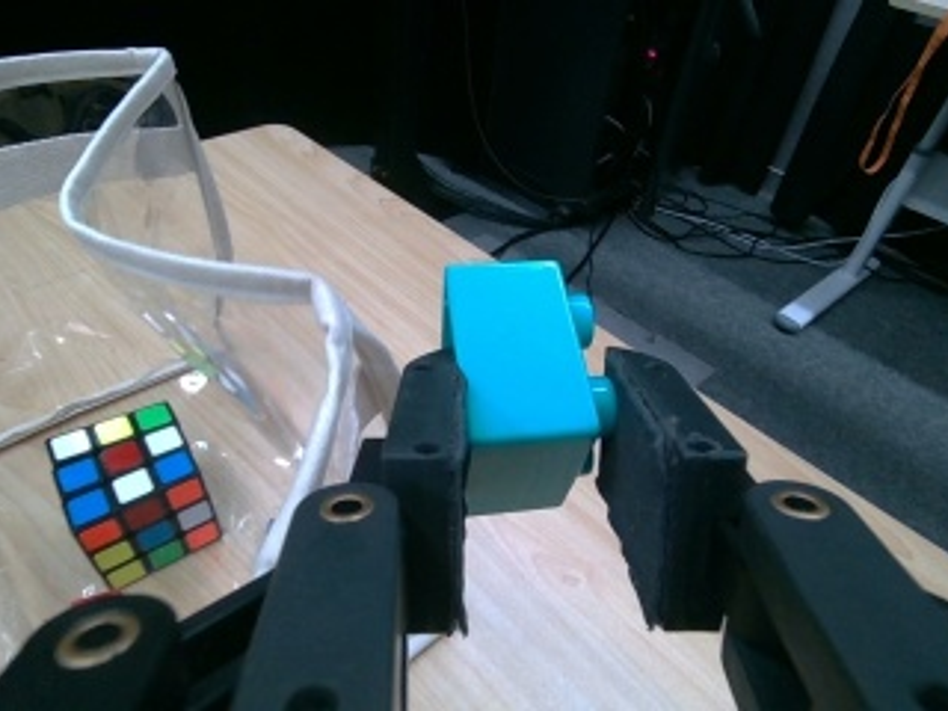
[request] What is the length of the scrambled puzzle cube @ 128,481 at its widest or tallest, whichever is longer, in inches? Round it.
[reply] Approx. 3 in.
